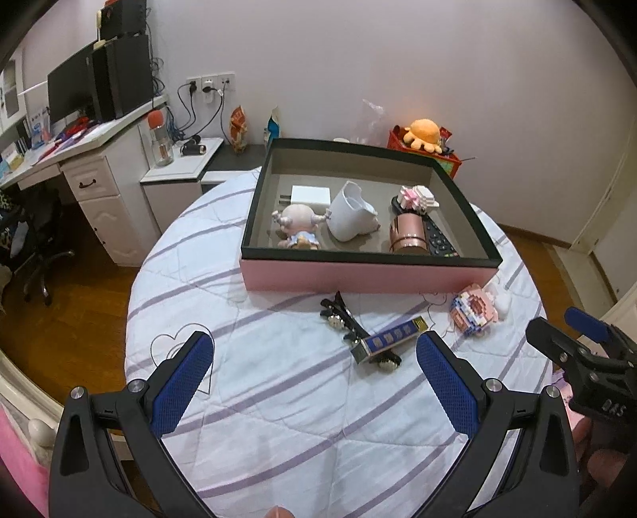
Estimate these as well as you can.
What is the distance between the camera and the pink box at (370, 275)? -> 8.8 inches.
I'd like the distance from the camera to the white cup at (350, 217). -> It's roughly 10.0 inches from the lens.
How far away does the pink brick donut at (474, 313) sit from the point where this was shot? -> About 8.6 inches from the camera.
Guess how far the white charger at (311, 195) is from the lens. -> About 11.8 inches from the camera.
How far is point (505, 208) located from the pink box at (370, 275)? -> About 73.2 inches.
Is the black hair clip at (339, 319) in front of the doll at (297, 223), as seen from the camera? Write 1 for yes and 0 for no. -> 1
